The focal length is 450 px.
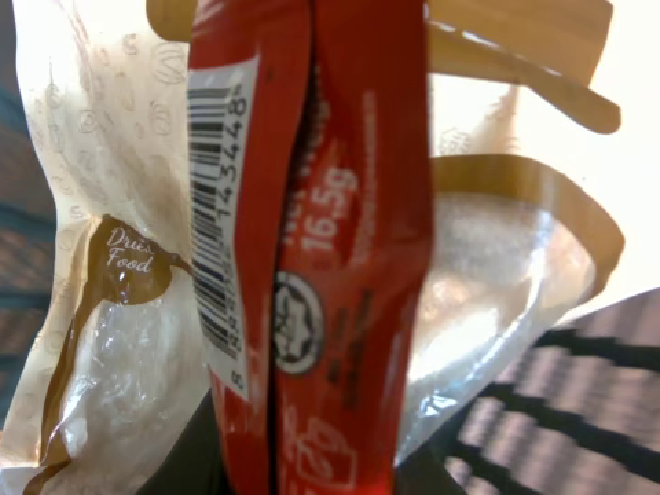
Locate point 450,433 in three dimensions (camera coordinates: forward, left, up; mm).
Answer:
(256, -67, -105)

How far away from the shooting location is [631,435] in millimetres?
172

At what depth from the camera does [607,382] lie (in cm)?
19.1

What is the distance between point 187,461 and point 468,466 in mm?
206

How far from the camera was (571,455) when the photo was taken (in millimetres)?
187

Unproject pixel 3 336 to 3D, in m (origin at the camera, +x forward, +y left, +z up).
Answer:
(0.201, 0.157, -0.043)

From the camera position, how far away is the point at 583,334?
8.38 inches

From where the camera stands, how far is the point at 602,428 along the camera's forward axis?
18.2 cm

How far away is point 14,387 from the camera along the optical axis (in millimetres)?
209

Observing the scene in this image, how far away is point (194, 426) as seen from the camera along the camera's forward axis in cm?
7.2

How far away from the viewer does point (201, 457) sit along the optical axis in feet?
0.22

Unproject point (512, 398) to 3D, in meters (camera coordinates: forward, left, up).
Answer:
(0.230, -0.091, -0.075)

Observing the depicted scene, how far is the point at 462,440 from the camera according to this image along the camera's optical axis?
0.24 meters
